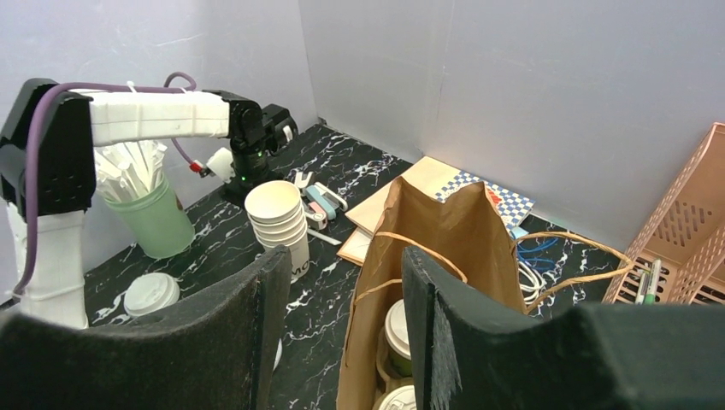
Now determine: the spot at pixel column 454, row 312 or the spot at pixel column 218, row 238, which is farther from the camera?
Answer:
The spot at pixel column 218, row 238
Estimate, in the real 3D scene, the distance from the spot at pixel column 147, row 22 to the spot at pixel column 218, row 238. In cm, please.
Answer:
42.7 centimetres
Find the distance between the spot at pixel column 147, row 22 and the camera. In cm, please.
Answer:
67.0 centimetres
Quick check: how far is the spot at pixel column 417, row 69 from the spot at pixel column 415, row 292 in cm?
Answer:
75.9 centimetres
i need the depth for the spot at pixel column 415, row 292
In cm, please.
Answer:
11.1 centimetres
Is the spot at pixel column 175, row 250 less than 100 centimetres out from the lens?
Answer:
Yes
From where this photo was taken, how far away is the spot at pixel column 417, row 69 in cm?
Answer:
79.0 centimetres
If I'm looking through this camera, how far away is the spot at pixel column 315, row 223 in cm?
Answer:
77.2 centimetres
